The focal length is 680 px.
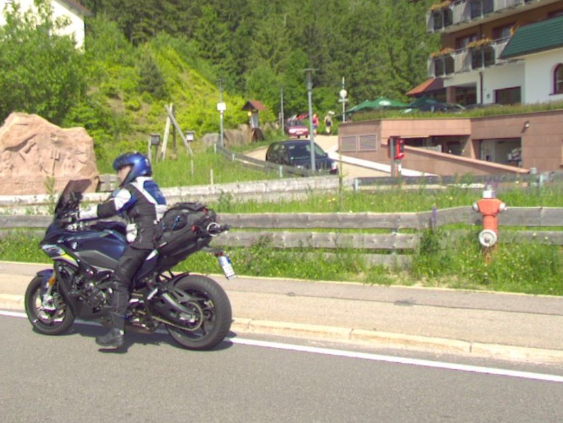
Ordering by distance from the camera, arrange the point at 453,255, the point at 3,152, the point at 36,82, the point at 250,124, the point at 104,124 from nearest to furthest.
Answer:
the point at 453,255
the point at 3,152
the point at 36,82
the point at 104,124
the point at 250,124

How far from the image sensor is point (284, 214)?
8.96 m

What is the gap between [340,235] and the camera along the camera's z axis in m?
8.71

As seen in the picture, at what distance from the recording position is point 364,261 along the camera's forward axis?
8562 millimetres

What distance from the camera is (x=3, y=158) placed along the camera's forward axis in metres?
17.6

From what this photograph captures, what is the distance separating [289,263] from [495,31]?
4106 cm

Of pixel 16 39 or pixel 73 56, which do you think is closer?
pixel 16 39

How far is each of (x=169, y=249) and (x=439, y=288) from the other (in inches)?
134

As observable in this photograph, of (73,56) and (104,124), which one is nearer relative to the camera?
(73,56)

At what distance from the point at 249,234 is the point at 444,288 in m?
3.25

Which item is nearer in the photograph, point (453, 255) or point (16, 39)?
point (453, 255)

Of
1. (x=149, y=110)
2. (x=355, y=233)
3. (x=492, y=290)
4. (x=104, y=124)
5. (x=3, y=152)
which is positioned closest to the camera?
(x=492, y=290)

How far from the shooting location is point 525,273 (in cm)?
800

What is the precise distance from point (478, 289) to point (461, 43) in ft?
136

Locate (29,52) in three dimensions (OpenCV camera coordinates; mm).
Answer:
(-9199, -5616, 23595)

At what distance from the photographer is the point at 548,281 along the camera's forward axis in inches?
305

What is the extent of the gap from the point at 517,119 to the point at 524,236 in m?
20.3

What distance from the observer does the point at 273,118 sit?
4488 centimetres

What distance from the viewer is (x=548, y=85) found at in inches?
1190

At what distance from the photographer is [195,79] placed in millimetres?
48253

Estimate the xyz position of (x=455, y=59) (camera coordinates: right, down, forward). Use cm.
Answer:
(1065, -922, 4368)

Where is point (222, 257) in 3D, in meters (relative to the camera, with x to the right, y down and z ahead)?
(-0.49, 0.36, 5.51)

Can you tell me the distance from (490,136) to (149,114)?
16.9 m
